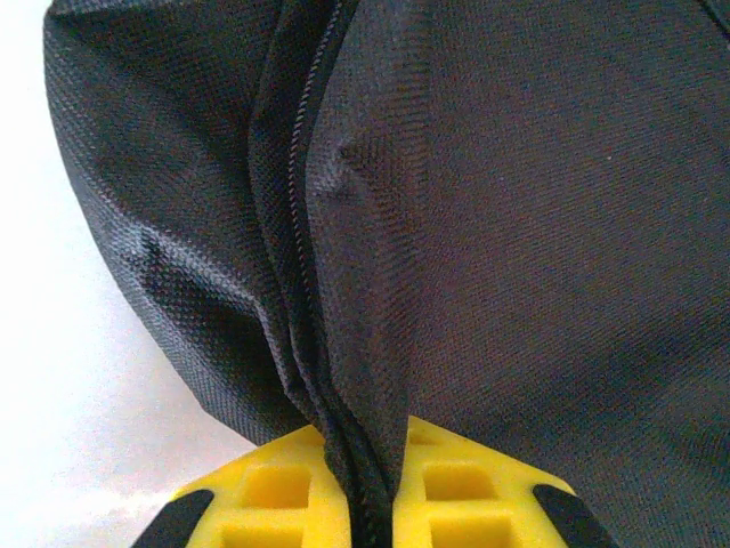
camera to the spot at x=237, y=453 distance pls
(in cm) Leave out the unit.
12.1
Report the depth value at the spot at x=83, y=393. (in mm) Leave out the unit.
101
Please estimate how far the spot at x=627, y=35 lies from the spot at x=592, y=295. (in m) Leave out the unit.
0.091
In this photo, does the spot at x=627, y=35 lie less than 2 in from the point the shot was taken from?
no
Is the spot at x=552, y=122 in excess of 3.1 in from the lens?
yes
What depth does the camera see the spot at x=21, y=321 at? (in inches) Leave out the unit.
3.7
